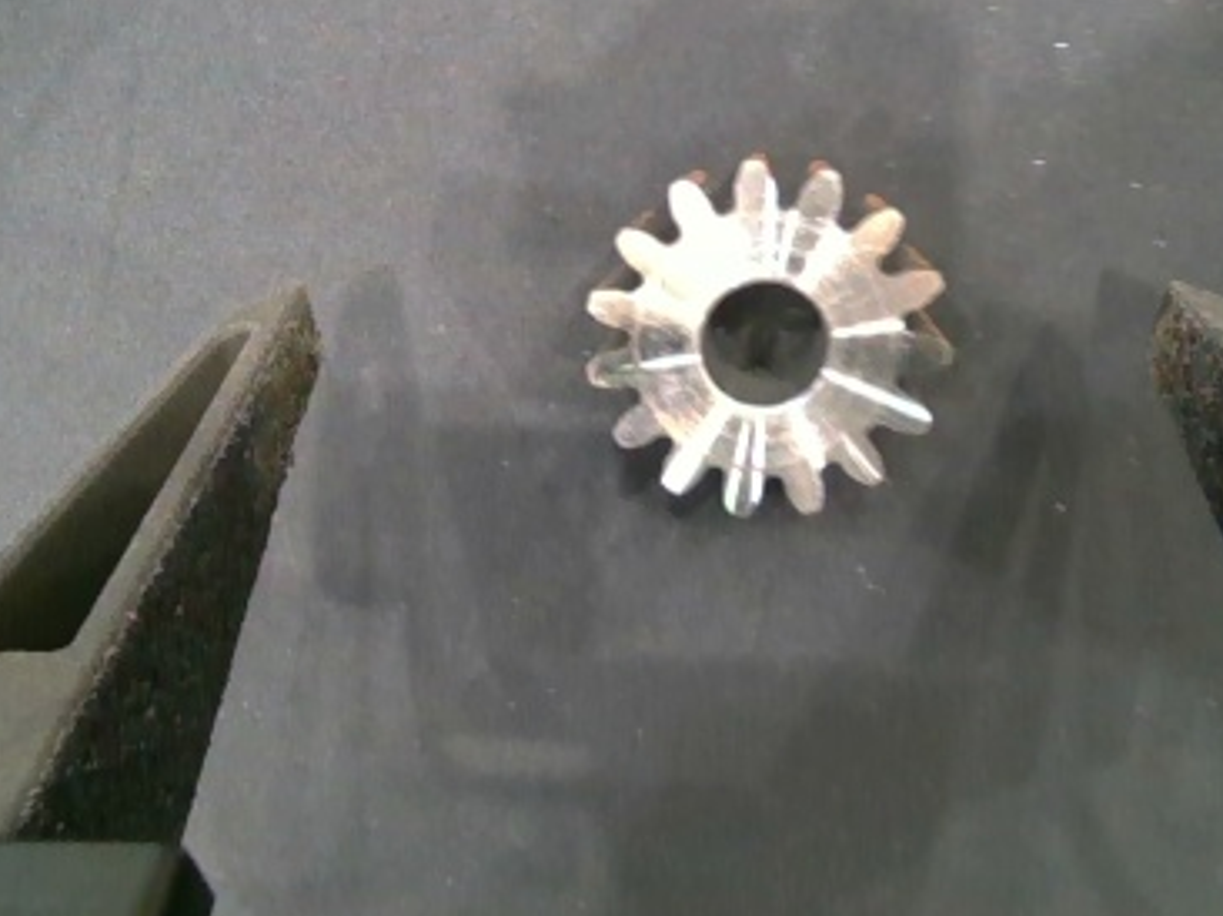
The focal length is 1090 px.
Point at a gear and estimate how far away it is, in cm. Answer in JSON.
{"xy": [763, 356], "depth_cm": 14.5}
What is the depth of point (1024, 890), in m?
0.164
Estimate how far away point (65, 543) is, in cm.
8.6
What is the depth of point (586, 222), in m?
0.151
